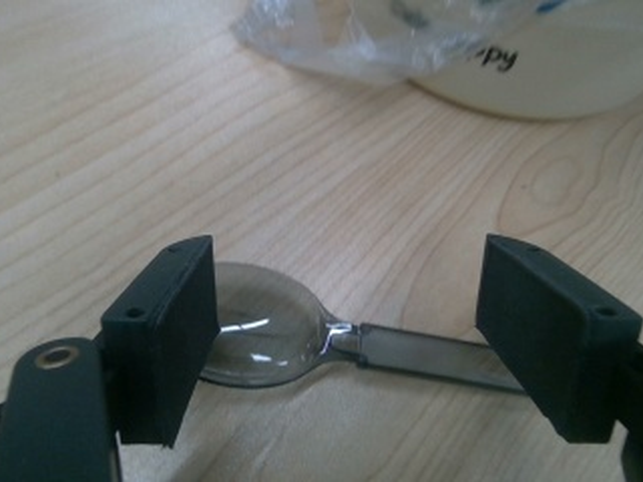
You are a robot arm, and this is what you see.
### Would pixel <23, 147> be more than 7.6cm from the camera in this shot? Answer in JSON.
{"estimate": true}

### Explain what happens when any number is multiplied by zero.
The result is always zero.

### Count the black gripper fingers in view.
Two

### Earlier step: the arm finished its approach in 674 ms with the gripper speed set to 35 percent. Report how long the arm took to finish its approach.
674 ms

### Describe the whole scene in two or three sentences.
A translucent grey plastic spoon lies on a light wood-grain surface between two black gripper fingers. Behind it are some clear crinkled plastic and part of a cream-coloured round object with dark lettering.

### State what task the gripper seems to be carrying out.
It seems to be getting ready to pick up a plastic spoon.

